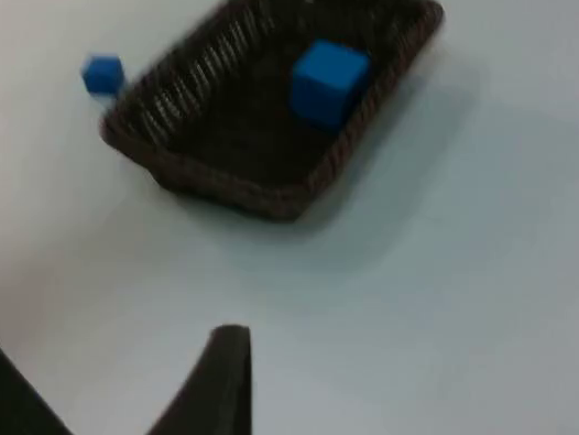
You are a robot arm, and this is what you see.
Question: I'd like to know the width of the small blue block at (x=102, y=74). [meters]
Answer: 0.04m

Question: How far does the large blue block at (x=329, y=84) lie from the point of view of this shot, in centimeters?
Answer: 54cm

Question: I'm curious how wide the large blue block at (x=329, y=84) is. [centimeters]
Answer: 6cm

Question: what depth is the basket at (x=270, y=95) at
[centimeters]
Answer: 61cm

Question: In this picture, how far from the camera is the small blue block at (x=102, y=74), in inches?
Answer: 25in

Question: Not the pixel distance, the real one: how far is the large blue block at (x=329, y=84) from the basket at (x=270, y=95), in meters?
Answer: 0.09m

